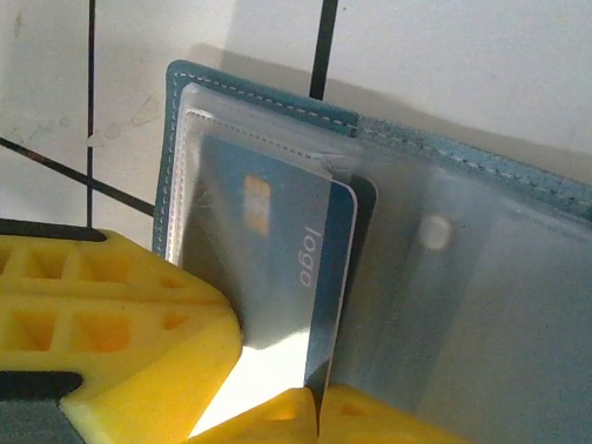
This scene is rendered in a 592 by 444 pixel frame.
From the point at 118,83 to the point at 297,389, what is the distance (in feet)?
0.38

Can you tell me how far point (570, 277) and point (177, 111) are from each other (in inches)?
3.72

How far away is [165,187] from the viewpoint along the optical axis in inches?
5.00

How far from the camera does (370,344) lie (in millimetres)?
95

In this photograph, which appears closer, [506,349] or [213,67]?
[506,349]

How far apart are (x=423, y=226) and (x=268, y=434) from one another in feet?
0.14

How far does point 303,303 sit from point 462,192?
0.04 m

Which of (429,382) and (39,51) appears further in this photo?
(39,51)

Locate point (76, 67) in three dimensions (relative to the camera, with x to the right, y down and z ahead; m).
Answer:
(-0.078, -0.055, 0.168)

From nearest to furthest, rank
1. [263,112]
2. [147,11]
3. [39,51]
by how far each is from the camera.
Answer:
1. [263,112]
2. [147,11]
3. [39,51]

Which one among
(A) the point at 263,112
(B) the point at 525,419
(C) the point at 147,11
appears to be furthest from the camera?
(C) the point at 147,11

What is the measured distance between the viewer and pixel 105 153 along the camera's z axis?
0.532 ft

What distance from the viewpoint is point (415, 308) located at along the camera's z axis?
8.7cm

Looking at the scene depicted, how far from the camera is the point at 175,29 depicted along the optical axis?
12.9 cm

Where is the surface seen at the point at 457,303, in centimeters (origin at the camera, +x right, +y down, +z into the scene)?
(2.9, 1.5, 8.1)

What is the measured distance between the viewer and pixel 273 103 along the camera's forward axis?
4.01 inches

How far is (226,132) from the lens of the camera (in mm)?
102

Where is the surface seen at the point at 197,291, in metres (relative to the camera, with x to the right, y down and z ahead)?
(-0.022, 0.016, 0.104)

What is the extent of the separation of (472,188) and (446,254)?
1.2cm

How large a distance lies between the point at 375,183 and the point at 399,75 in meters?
0.02

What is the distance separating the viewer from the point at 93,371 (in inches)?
3.07

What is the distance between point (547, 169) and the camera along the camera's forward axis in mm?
71
